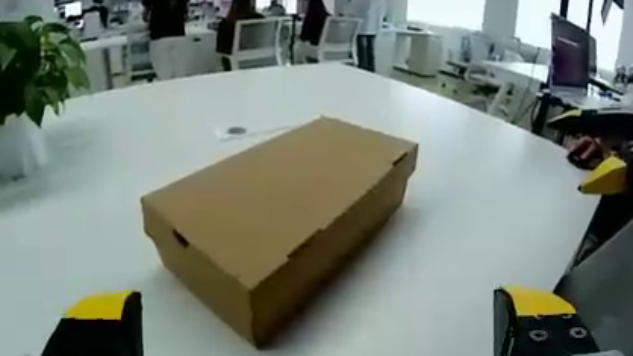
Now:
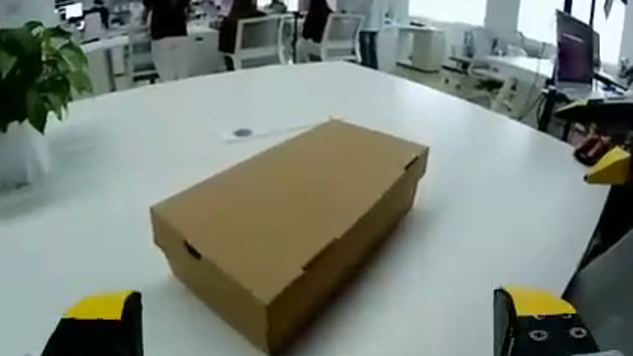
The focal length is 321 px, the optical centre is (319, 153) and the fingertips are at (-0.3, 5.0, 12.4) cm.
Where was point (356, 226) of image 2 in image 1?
[342, 218]
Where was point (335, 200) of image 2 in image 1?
[321, 193]
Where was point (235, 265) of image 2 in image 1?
[221, 253]
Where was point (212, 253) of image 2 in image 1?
[200, 241]
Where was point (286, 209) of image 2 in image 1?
[274, 200]
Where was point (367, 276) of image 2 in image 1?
[355, 270]
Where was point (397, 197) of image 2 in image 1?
[386, 193]
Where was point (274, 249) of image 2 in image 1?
[260, 239]
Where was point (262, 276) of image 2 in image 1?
[248, 264]
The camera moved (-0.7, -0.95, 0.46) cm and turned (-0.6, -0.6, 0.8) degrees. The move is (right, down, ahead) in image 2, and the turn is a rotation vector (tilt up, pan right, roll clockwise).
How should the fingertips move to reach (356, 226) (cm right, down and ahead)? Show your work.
Same point in image 1: (342, 218)
Lens distortion: small
With the camera's turn undone = (342, 218) rotated by (0.6, 0.6, -0.8) degrees = (346, 214)
Shift in y = 214 - 226 = -12 px
Pixels from centre = 214 - 153 = 61 px
Depth = (focal length * move down - pixels from centre * move ahead) / shift = (321 * (-0.95) - 61 * 0.46) / (-12) = (-304.95 - 28.06) / (-12) = -333.01 / (-12) = 27.8 cm
Right of the camera: about 3.3 cm
Down from the camera: about 6.5 cm
From the fingertips = (right, down, depth) - fingertips = (3.3, 6.5, 27.8) - (-0.3, 5.0, 12.4) = (3.6, 1.5, 15.4) cm
Between the fingers? no
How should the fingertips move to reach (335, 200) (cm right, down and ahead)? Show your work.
Same point in image 1: (321, 193)
Lens distortion: too large to triangulate
Depth by eye: about 29.2 cm
Right of the camera = (x - centre x) * depth / focal length = (335 - 319) * 29.2 / 321 = 1.5 cm
Down from the camera = (y - centre y) * depth / focal length = (200 - 153) * 29.2 / 321 = 4.3 cm
From the fingertips = (right, down, depth) - fingertips = (1.5, 4.3, 29.2) - (-0.3, 5.0, 12.4) = (1.8, -0.7, 16.8) cm
Between the fingers? no
